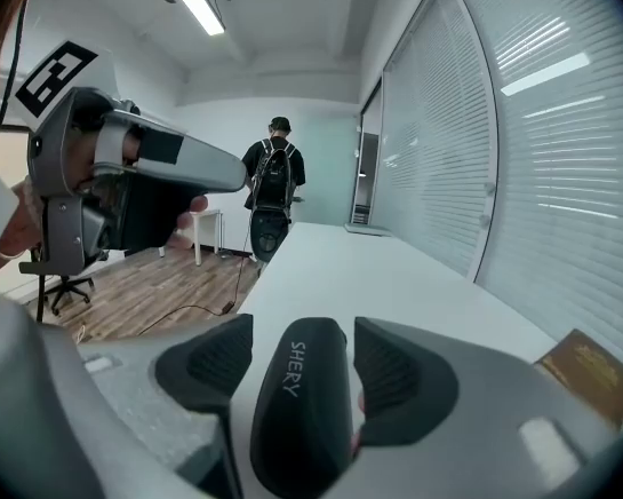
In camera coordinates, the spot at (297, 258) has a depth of 0.502 meters.
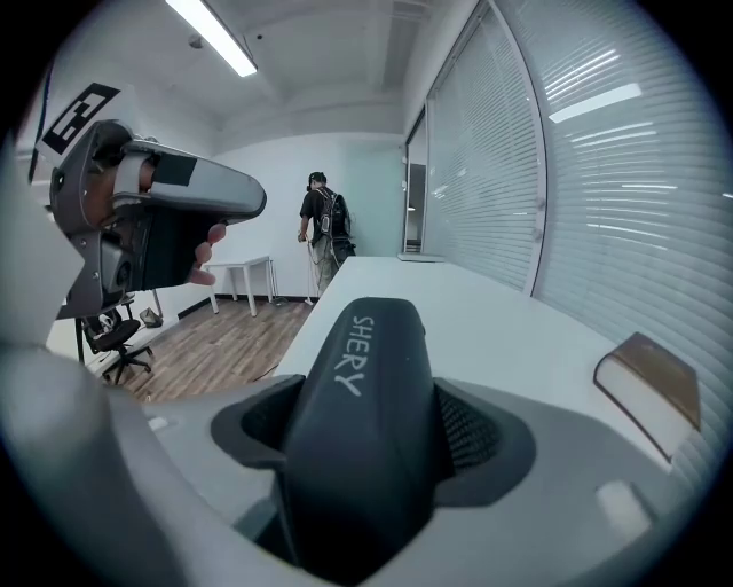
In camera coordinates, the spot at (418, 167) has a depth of 2.148 meters.
